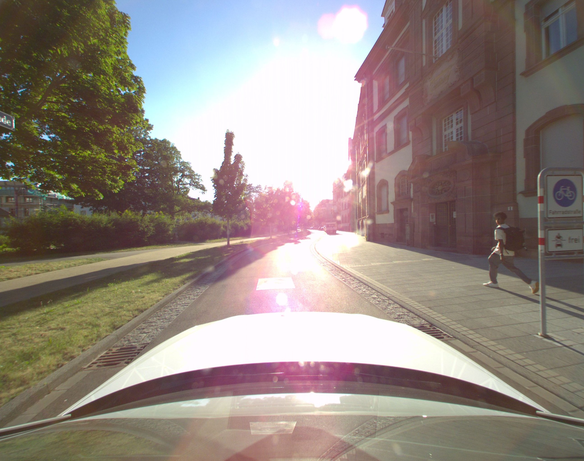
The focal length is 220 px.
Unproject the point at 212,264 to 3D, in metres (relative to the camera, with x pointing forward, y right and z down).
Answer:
(9.07, -3.46, 1.45)

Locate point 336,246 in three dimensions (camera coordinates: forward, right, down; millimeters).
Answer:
(15691, 2899, 1208)

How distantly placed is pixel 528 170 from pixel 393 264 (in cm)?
595

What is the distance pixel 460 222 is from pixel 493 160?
9.00ft

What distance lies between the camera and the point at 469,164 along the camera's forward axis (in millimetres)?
9374

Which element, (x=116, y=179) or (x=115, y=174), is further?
(x=116, y=179)

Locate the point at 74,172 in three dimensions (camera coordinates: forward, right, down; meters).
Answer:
(8.04, -8.14, -2.08)

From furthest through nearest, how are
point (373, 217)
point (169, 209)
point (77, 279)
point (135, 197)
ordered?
point (169, 209)
point (135, 197)
point (373, 217)
point (77, 279)

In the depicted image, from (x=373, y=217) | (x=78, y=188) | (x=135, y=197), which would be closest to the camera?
(x=78, y=188)

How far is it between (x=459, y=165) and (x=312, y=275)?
8.52 meters

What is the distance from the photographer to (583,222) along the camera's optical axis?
21.8 feet

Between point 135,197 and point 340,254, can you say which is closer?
point 340,254

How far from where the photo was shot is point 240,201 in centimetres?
1700

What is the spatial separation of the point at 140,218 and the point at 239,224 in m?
15.4

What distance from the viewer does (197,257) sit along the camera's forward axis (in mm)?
10875

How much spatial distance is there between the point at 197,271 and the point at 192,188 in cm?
5735

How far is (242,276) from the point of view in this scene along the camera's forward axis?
6920mm

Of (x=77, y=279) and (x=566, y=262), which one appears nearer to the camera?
(x=77, y=279)

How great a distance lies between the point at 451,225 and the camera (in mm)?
11079

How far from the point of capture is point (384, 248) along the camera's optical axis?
1309cm

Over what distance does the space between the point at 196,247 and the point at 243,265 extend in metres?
8.40

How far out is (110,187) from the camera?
29.8 ft

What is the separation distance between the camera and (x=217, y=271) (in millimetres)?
7967
